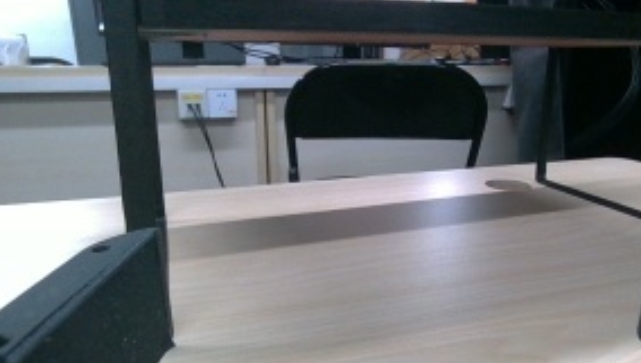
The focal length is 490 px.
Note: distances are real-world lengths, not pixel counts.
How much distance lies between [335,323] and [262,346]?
0.04 meters

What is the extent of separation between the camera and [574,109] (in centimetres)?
153.3

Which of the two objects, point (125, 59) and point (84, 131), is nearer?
point (125, 59)

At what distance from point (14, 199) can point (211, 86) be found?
634 mm

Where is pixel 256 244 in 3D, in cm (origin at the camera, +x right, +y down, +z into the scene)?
(-5.0, 5.1, 39.3)

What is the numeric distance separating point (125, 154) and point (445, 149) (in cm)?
154.4

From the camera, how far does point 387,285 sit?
314mm

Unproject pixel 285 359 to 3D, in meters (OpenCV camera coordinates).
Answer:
(-0.017, 0.087, 0.235)

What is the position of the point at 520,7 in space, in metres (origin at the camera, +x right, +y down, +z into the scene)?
(0.114, -0.099, 0.279)

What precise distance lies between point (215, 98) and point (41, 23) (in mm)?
2217

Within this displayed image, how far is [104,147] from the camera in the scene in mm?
1474

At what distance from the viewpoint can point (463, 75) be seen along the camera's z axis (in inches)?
40.14

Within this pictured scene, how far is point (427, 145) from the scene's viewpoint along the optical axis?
5.515ft

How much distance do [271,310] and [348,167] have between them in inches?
52.80

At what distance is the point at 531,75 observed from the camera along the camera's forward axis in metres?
1.49

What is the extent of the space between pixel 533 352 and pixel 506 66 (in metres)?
1.64

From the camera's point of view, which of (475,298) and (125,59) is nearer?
(125,59)

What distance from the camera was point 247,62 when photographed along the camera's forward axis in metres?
1.74

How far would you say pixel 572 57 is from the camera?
151.5 centimetres

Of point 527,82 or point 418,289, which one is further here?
point 527,82

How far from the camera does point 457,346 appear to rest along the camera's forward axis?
0.795 feet

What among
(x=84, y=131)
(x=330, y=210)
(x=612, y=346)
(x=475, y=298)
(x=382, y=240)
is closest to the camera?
(x=612, y=346)

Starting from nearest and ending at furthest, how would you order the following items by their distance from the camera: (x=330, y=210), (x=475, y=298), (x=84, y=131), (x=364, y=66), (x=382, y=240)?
(x=475, y=298) < (x=382, y=240) < (x=330, y=210) < (x=364, y=66) < (x=84, y=131)
